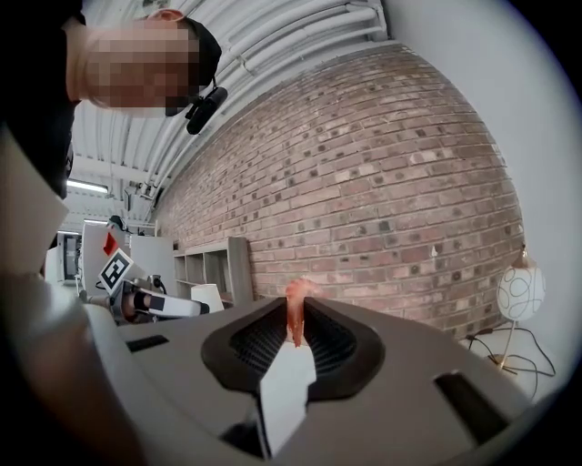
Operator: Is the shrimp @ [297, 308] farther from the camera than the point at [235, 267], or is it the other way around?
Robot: The farther one is the point at [235, 267].
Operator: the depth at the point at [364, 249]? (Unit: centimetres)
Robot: The depth is 49.0 centimetres.
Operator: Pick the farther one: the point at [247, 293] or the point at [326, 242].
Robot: Probably the point at [247, 293].
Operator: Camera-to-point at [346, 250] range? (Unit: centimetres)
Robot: Its depth is about 52.1 centimetres.
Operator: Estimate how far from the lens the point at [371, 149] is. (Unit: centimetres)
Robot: The depth is 48.7 centimetres.
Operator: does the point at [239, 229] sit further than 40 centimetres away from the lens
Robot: yes
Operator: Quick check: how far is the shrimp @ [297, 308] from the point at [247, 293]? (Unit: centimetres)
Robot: Just about 69.5 centimetres.
